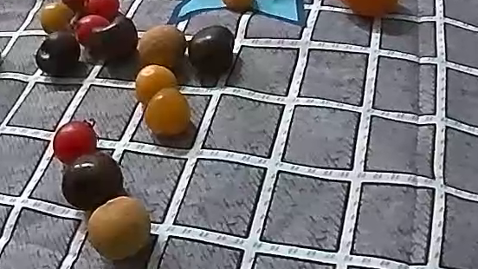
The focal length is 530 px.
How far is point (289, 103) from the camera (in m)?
0.271
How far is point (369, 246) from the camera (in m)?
0.221
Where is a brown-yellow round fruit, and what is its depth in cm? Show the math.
Location: (116, 228)
Endpoints: (91, 243), (148, 214)
Span in pixels = √((148 - 91)² + (243 - 214)²) = 64 px
Real span ≈ 2.7 cm
Distance from the camera = focal length × real span / span in pixels = 530 × 2.7 / 64 = 22.4 cm
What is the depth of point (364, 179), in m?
0.239
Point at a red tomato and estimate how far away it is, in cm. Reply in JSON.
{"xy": [73, 139], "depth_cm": 25.4}
